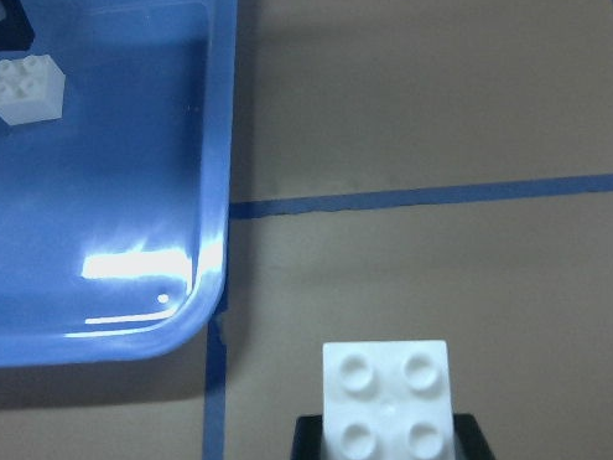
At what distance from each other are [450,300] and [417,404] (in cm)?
14.1

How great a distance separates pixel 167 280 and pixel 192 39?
0.16 meters

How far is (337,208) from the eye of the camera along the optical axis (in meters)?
0.30

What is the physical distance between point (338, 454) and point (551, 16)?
30.5cm

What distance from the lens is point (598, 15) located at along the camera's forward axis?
0.34 m

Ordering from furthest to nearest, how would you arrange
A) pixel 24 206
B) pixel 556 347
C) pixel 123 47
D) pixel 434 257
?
pixel 123 47 → pixel 24 206 → pixel 434 257 → pixel 556 347

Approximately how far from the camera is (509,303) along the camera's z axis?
0.27m

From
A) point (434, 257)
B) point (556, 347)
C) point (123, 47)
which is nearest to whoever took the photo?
point (556, 347)

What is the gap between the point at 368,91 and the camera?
335 mm

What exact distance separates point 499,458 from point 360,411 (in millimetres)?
135

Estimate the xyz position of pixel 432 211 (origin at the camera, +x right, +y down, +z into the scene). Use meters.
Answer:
(0.066, -0.010, 0.296)

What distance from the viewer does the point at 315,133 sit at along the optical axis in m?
0.33

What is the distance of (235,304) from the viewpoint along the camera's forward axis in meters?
0.29

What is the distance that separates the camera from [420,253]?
287mm

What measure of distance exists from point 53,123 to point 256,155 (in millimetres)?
127

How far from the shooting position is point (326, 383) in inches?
5.69

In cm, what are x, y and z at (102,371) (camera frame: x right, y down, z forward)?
(-9.9, 6.9, 28.6)

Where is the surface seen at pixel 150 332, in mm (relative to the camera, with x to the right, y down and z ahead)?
(-68, 45, 256)

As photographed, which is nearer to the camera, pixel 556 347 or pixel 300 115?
pixel 556 347

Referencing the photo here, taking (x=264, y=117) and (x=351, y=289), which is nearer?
(x=351, y=289)

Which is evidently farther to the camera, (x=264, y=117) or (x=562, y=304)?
(x=264, y=117)

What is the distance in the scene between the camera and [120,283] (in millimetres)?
302

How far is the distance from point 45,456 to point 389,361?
20.4 centimetres
